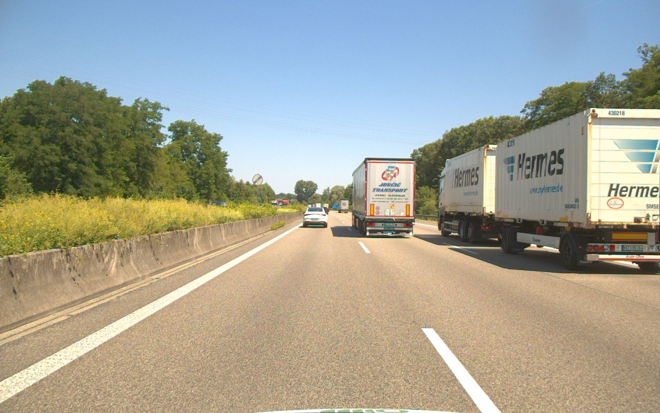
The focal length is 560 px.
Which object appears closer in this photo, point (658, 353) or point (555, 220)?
point (658, 353)

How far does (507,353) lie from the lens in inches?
231

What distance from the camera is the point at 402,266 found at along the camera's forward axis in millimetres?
14513

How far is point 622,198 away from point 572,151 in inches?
89.2

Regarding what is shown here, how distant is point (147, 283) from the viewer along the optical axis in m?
11.2

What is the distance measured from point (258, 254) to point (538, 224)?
9.12m

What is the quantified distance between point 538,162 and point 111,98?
59566 millimetres

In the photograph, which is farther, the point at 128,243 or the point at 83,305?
the point at 128,243

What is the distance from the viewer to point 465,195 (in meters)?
25.4

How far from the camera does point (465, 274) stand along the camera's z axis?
1299 cm

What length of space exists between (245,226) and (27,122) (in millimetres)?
43895

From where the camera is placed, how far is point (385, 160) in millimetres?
27076

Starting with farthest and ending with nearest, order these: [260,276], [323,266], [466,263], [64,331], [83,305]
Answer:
1. [466,263]
2. [323,266]
3. [260,276]
4. [83,305]
5. [64,331]

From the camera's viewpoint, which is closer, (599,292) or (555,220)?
(599,292)

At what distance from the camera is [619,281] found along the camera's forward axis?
12.0 meters

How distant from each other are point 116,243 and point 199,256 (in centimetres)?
578

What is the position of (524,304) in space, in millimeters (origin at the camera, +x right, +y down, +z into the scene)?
(3033, 1543, 8913)

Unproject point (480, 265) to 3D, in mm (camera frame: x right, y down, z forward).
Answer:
(3910, 1613, 14985)

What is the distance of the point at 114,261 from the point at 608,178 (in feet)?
34.5

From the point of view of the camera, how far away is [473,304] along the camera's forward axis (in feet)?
29.5

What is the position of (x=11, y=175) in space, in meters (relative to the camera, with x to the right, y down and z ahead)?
(-26.67, -2.17, 45.76)

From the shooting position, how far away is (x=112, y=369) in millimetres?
5178

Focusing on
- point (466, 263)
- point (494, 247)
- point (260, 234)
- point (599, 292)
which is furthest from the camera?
point (260, 234)
